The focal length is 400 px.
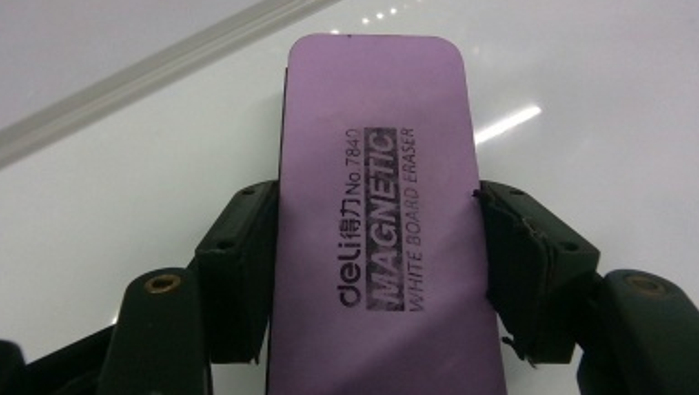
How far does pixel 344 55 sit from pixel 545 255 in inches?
2.74

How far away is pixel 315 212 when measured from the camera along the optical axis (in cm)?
8.8

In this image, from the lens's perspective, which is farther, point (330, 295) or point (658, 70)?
point (658, 70)

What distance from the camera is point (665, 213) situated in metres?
0.121

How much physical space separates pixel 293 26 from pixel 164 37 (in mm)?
63

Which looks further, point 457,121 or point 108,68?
point 108,68

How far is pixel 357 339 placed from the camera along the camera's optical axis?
0.079 m

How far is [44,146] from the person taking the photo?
15.5cm

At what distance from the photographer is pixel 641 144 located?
130mm

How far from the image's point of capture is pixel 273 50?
15.9 centimetres

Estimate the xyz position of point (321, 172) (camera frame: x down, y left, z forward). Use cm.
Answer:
(-0.6, 0.7, 9.2)

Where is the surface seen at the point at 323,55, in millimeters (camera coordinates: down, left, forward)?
(-38, 7, 105)

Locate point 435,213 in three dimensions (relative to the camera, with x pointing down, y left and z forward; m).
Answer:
(0.004, -0.019, 0.089)

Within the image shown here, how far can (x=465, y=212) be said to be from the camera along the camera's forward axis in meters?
0.090

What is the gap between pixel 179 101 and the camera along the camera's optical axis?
155mm

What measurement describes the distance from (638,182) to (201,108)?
0.506ft

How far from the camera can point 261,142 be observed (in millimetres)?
145

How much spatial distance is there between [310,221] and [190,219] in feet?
0.225

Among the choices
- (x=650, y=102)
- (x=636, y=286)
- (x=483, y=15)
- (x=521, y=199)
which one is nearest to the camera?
(x=636, y=286)

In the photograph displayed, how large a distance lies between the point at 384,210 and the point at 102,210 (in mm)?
112

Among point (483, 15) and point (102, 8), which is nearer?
point (483, 15)

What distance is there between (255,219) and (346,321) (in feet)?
0.090

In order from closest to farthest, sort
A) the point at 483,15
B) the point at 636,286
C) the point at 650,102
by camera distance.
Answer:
the point at 636,286
the point at 650,102
the point at 483,15
